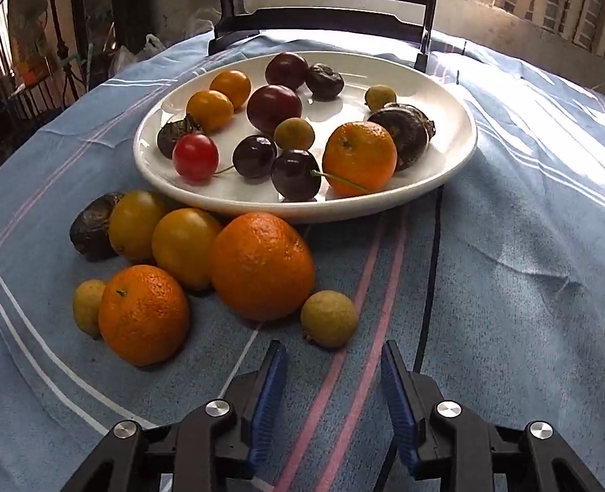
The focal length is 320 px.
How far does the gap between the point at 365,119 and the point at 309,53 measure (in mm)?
127

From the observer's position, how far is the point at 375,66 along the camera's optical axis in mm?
285

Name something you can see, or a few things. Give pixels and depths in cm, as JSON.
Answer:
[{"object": "small tan fruit", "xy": [329, 319], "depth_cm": 12.2}, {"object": "plate", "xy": [456, 135], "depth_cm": 19.7}]

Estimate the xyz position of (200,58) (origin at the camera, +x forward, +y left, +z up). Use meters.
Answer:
(0.450, 0.180, 0.319)

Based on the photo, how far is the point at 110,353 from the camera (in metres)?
0.13

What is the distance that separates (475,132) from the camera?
0.18 metres

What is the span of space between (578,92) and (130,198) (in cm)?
75.8

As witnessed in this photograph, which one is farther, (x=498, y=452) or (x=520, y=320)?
(x=520, y=320)

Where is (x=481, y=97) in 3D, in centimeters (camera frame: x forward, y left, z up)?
(31.6, -21.5, 19.0)

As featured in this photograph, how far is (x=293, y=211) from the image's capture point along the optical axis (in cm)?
14.0

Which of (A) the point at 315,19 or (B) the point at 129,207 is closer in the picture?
(B) the point at 129,207

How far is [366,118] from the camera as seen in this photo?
0.819ft

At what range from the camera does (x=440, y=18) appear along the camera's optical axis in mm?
829

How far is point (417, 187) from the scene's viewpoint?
144mm

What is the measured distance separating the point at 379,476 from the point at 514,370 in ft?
0.25

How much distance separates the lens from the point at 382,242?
17.0 centimetres

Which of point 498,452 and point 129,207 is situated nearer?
point 498,452

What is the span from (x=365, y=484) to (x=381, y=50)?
1.792 feet
